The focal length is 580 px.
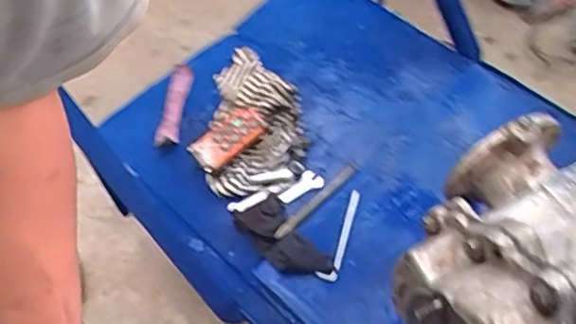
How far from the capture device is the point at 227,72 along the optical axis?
1.272 m

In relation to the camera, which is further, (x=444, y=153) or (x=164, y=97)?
(x=164, y=97)

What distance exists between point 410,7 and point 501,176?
63.0cm

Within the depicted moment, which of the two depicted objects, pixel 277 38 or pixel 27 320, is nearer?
pixel 27 320

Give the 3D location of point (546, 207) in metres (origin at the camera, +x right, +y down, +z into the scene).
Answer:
(0.354, 0.062, 0.802)

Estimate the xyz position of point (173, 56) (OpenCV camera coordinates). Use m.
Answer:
(-0.309, -0.286, 1.582)

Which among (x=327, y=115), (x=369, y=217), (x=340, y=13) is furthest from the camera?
(x=340, y=13)

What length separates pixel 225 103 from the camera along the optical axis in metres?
1.227

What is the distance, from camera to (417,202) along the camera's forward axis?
113.8 centimetres

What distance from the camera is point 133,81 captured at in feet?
5.109

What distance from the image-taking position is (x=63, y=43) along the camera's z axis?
1.205ft

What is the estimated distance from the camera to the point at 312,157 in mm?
1200

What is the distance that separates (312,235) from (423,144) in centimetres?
30.1

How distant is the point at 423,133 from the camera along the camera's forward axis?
120.3cm

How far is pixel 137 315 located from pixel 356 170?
574mm

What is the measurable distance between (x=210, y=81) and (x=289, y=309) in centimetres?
52.5

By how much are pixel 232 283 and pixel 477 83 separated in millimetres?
669

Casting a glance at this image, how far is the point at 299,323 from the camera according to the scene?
103.6 centimetres

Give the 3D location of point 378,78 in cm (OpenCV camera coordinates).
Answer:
(20.2, -18.7, 130.3)

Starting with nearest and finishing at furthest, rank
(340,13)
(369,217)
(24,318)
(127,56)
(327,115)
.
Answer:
1. (24,318)
2. (369,217)
3. (327,115)
4. (340,13)
5. (127,56)

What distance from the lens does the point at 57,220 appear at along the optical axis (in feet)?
1.431

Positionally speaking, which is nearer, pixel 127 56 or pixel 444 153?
pixel 444 153

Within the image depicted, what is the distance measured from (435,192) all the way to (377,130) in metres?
0.182
